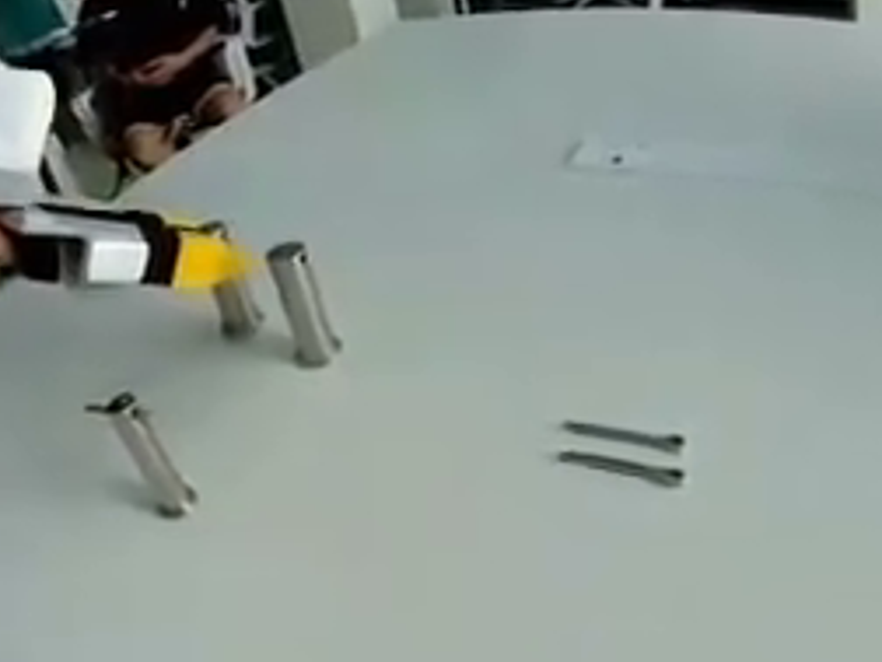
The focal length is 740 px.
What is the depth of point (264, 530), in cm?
30.7
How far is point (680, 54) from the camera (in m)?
0.692
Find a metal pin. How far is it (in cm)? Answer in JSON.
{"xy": [288, 264], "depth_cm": 35.2}
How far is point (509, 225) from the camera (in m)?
0.457
